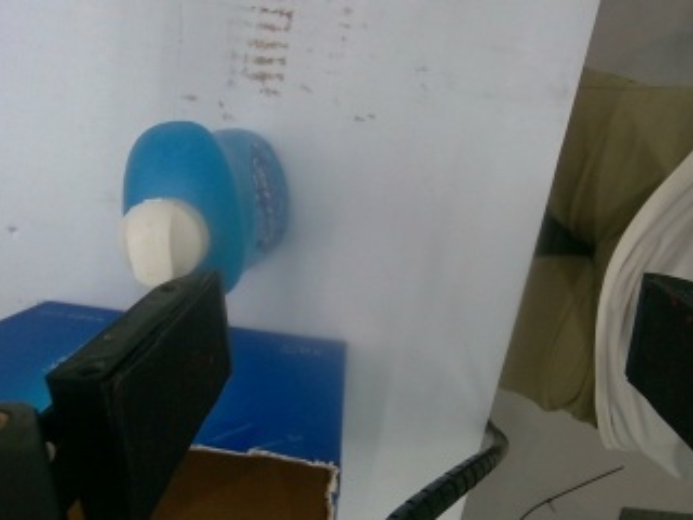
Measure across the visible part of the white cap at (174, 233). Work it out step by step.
Physical size ≈ 3.0 cm
Endpoints: (127, 251), (204, 223)
Apparent size = sqrt((204 - 127)^2 + (251 - 223)^2) = 82 px
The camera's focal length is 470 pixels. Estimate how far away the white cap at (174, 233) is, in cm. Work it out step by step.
Distance = focal length * physical size / apparent size = 470 * 3.0 / 82 = 17.2 cm
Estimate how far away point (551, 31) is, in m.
0.36
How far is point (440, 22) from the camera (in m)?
0.35
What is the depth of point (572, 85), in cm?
37.2
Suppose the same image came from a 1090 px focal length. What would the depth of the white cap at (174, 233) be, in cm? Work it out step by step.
Distance = focal length * physical size / apparent size = 1090 * 3.0 / 82 = 39.9 cm
